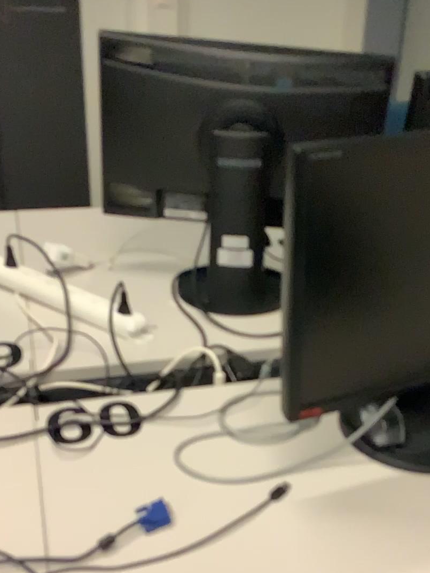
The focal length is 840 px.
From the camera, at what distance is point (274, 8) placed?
13.1 ft

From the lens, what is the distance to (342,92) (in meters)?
1.59

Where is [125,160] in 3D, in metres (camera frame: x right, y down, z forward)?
(-0.17, -0.24, 1.66)

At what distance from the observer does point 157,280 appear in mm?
1745

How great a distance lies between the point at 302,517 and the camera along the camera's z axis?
3.58ft

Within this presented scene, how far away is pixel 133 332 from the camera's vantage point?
1.55 metres

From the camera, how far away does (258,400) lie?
1338 mm

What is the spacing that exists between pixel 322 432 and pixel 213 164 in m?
0.56

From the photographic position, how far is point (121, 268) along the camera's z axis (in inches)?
70.5

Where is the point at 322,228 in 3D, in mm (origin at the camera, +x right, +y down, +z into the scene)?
(129, -70, 1005)

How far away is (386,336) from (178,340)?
1.69 feet

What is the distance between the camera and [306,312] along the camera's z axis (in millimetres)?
1037

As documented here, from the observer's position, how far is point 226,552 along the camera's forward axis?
1.03 m

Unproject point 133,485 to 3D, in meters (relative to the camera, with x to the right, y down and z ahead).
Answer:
(-0.11, 0.27, 1.15)
